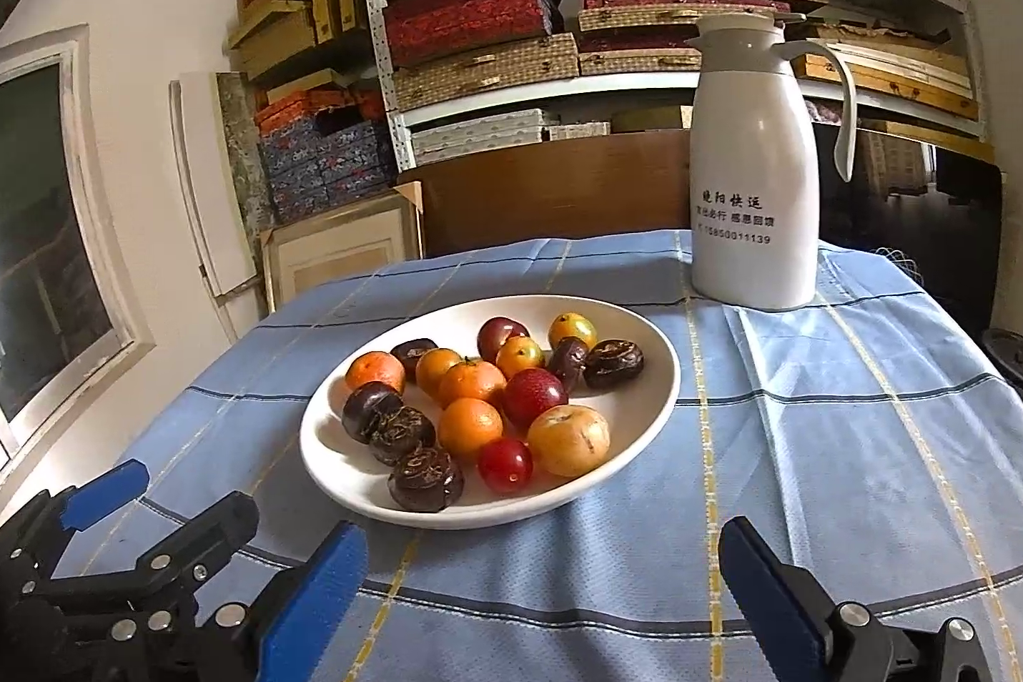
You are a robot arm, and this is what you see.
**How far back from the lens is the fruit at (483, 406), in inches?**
9.7 in from the camera.

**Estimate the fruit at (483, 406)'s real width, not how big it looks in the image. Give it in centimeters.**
3.5 cm

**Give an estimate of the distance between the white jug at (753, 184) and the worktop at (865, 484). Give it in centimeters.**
About 27.3 cm.

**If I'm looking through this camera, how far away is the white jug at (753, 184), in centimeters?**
I'd estimate 32.8 cm.

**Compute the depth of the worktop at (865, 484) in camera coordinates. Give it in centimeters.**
19.9 cm from the camera.

